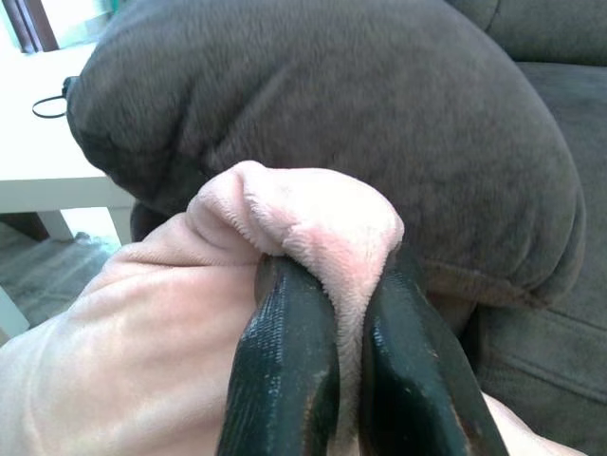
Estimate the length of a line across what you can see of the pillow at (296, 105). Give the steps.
Real size ≈ 21.1 cm
Edges: (97, 48), (580, 188)
Apparent size = √((580 − 97)² + (188 − 48)²) = 503 px
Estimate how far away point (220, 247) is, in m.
0.112
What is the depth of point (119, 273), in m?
0.124
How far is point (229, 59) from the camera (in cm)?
14.1
